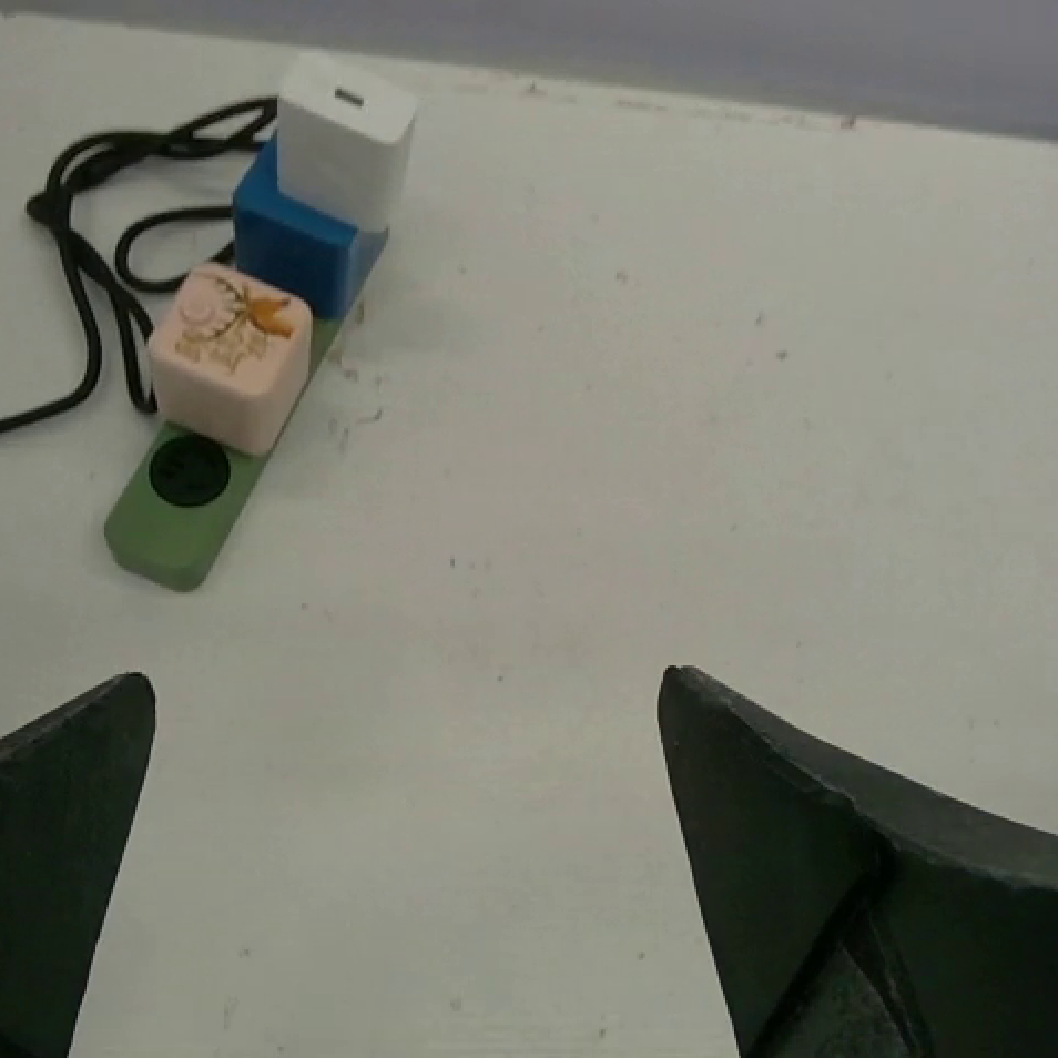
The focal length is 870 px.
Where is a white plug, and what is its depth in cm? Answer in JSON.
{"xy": [344, 120], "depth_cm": 34.6}
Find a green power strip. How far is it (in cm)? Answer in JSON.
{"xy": [171, 520], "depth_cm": 39.5}
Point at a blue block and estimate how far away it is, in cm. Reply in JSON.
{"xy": [316, 256], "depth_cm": 40.3}
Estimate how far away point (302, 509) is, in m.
0.436
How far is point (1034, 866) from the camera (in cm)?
6.6
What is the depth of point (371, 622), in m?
0.421
